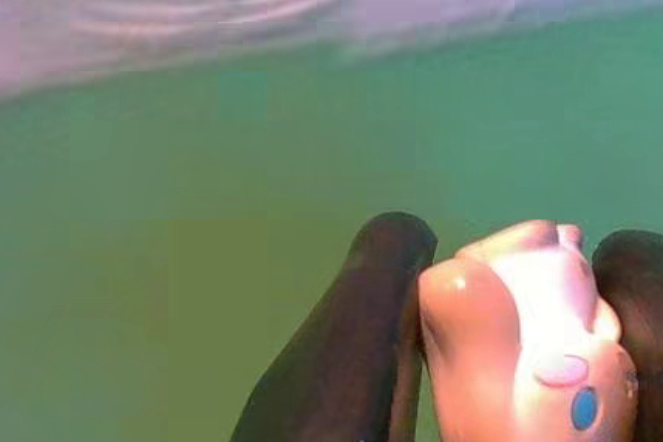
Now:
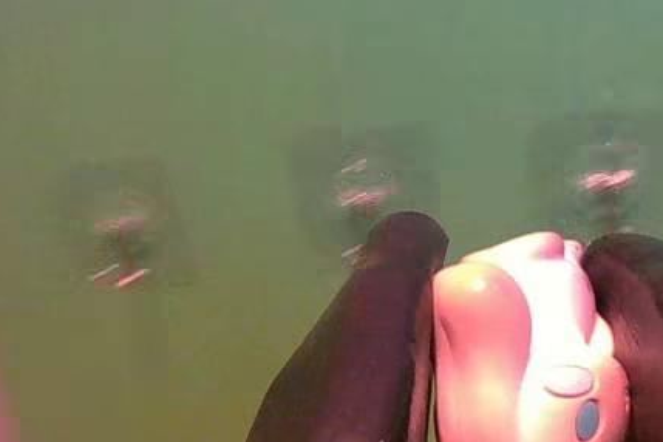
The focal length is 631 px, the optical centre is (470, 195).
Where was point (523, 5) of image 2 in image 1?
hidden
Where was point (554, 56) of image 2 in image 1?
hidden
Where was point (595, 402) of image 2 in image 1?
moved
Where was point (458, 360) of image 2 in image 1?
moved
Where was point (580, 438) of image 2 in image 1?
moved
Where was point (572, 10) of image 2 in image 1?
out of view
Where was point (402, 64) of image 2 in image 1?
hidden
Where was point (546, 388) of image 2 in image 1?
moved
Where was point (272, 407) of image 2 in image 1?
on the gripper
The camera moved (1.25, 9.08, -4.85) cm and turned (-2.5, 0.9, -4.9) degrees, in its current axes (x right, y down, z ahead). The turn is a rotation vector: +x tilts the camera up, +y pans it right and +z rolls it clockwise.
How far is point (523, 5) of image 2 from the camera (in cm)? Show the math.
In image 1: hidden, so can't triangulate
Depth ≈ 20.2 cm
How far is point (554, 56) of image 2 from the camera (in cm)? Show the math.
In image 1: hidden, so can't triangulate
Depth ≈ 20.7 cm
